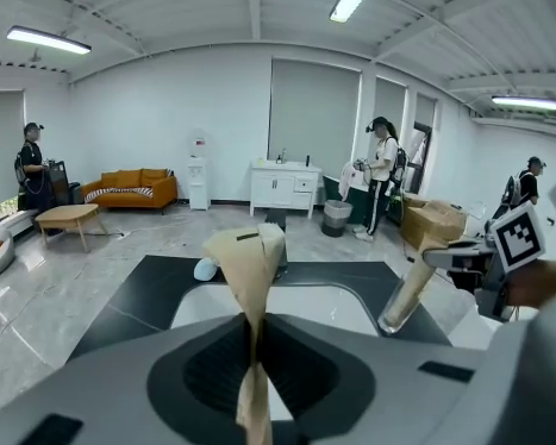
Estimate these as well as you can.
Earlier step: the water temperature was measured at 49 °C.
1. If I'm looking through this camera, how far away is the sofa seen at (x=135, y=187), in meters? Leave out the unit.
2.53
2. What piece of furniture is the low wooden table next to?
The low wooden table is next to the sofa.
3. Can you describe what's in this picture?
A gripper holds a piece of brown, paper-like material over a dark counter with a white basin, in a bright room with a sofa, a table, a white cabinet and three people wearing caps.
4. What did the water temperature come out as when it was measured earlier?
The water temperature was measured at 49 °C.
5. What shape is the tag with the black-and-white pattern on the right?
The patterned tag is square.
